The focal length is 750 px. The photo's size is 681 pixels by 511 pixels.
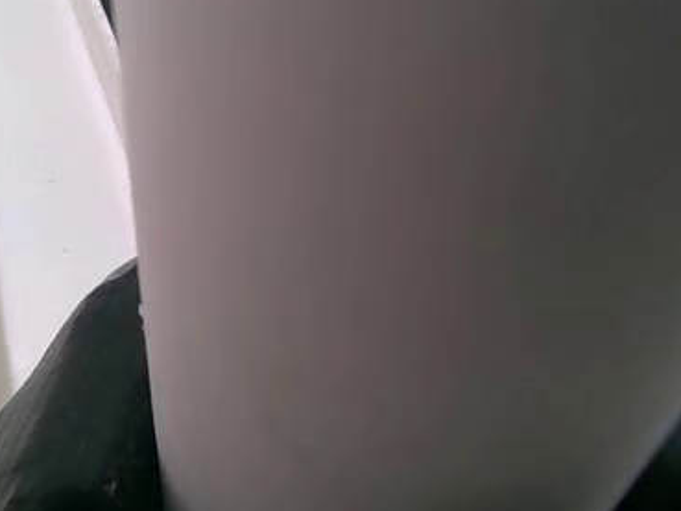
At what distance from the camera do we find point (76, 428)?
5.8 centimetres

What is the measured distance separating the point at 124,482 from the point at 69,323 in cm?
1.7

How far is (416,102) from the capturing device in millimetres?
44

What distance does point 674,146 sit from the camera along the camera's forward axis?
0.05 m

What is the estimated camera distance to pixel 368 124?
4.5cm

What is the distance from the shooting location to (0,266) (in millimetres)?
174

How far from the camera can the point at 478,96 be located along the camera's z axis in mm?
43

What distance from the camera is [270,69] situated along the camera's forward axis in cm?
4.5

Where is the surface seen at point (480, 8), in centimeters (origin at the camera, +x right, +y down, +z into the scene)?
(0.8, -1.3, 4.0)

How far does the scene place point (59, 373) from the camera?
0.201 ft

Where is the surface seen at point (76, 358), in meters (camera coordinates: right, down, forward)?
(-0.022, 0.009, 0.062)

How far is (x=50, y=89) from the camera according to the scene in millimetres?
232

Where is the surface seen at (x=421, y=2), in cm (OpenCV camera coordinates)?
(0.4, -1.4, 4.0)
